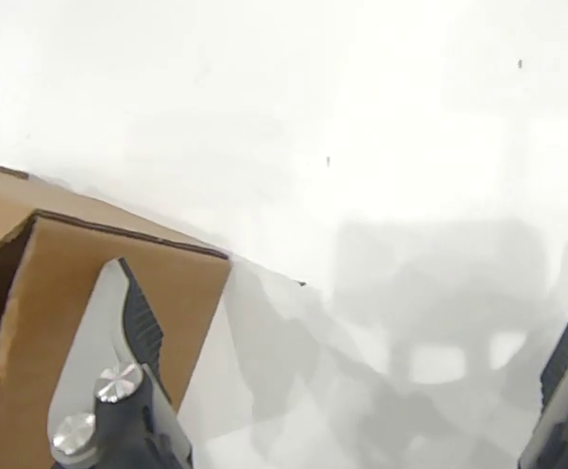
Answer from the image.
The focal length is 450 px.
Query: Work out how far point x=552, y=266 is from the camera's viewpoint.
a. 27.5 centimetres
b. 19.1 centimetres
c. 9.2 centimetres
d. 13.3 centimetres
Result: d
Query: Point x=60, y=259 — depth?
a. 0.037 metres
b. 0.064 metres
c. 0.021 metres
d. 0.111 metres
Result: d
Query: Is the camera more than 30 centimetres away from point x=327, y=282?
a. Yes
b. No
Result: b
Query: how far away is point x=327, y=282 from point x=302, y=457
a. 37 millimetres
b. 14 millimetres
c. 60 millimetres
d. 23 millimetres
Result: c
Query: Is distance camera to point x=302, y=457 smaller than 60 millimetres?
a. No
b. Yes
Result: a
